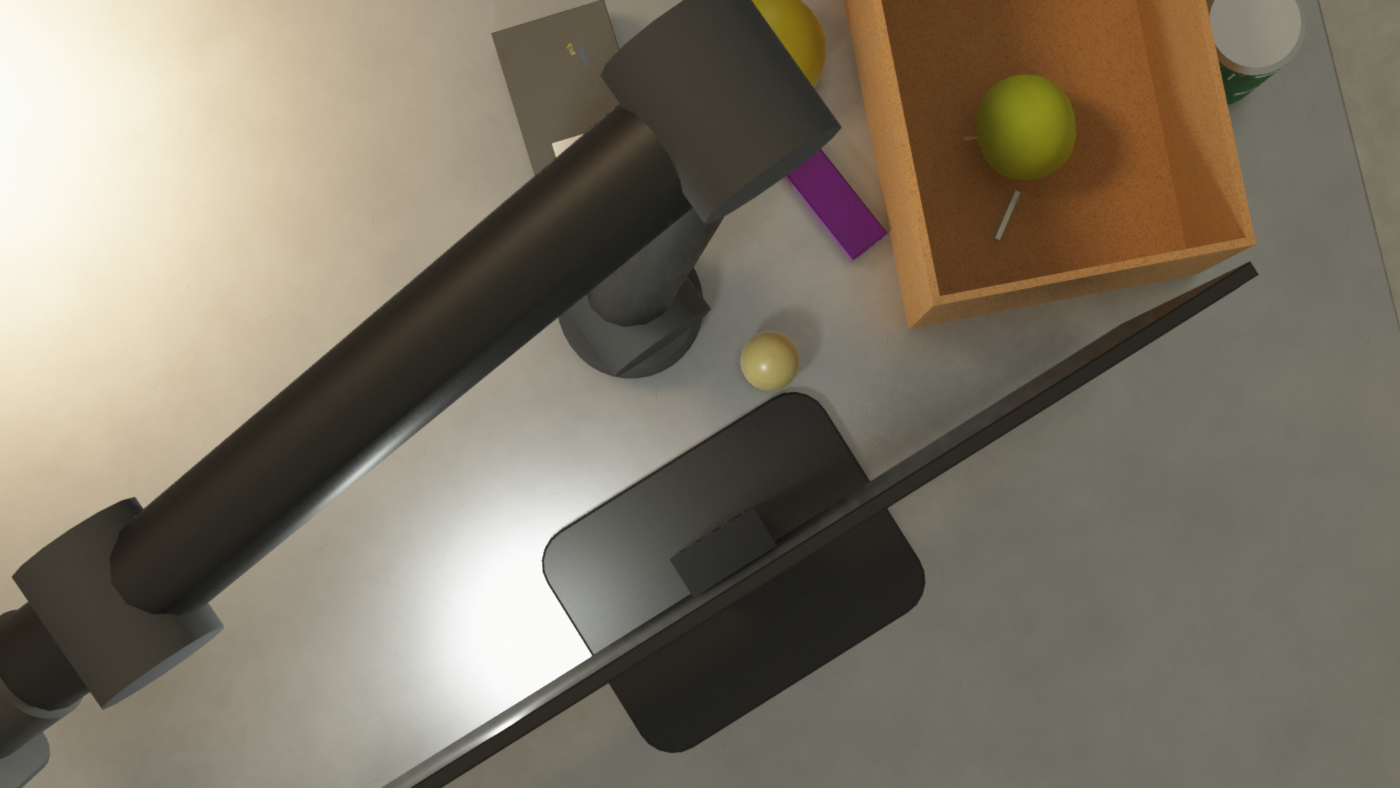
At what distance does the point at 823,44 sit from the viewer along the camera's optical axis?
1600 millimetres

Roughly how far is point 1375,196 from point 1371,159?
0.125 feet

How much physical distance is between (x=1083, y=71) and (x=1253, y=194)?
14.2 centimetres

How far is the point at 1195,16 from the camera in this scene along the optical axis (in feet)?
4.903

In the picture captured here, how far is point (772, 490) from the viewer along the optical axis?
1.625 meters

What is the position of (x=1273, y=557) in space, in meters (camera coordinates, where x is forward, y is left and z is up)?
(1.633, -0.386, -0.110)

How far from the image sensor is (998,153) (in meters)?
1.591

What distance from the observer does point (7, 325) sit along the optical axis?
64.60 inches

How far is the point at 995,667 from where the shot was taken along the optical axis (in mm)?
1629

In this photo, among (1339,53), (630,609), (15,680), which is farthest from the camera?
(1339,53)

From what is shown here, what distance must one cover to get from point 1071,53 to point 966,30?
7.3cm

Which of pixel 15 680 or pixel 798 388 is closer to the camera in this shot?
pixel 15 680

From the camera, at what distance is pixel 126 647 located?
3.931ft

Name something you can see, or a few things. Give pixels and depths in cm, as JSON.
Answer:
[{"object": "monitor", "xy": [790, 613], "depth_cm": 162.1}]

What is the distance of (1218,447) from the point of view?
5.371ft

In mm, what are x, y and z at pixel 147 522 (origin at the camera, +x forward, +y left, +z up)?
(1195, 272, -63)

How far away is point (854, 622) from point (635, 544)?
155 millimetres

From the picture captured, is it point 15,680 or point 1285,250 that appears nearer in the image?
point 15,680
